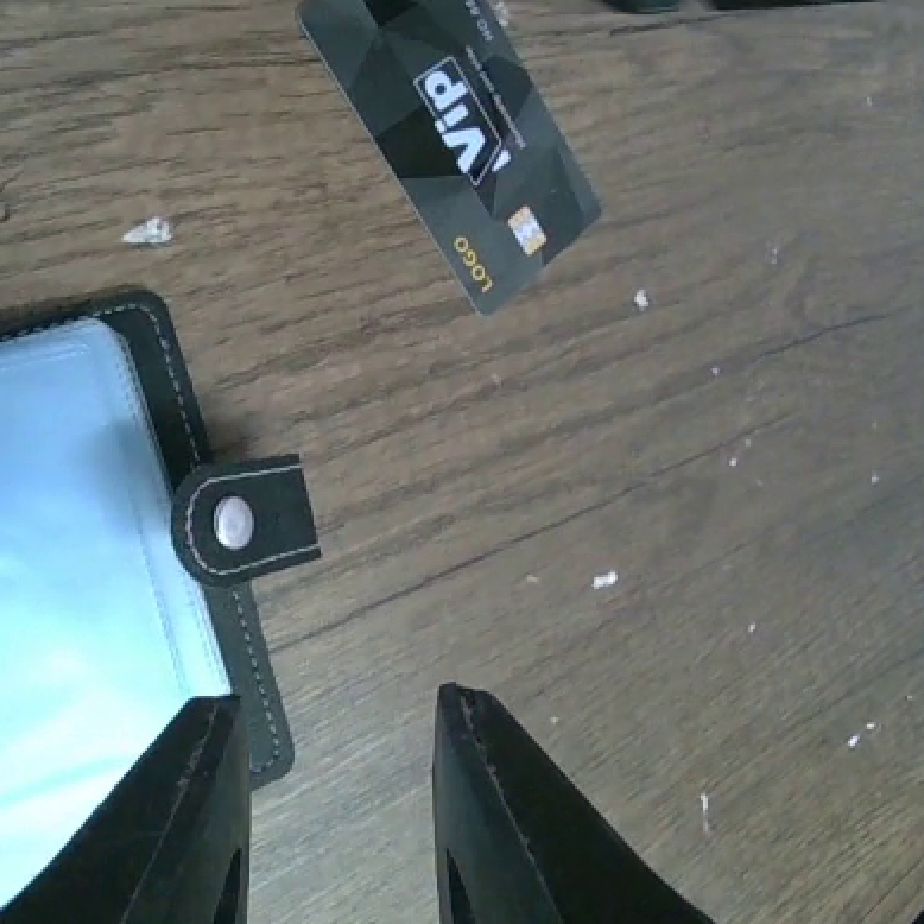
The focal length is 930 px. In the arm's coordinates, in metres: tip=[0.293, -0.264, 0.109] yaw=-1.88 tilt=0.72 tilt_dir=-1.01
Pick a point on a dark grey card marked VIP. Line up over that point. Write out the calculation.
Dark grey card marked VIP: at (409, 39)
Where the gripper would land: (107, 637)
Error right in the image ≈ 0.074 m
Error up in the image ≈ 0.137 m
Image right, in the arm's axes = (cos(yaw), sin(yaw)) = (cos(-1.88), sin(-1.88)) = (-0.304, -0.953)
Image up, in the arm's axes = (-sin(yaw), cos(yaw)) = (0.953, -0.304)
Move = error right × image right + error up × image up = 0.074 × (-0.304, -0.953) + 0.137 × (0.953, -0.304) = (0.108, -0.112) m
Goal = tip + move = (0.293, -0.264) + (0.108, -0.112) = (0.401, -0.376) m
Distance to move = √(0.108² + (-0.112)²) = 0.156 m
Lined up to begin with (within 0.02 m)? 0.156 ≥ 0.02, so no
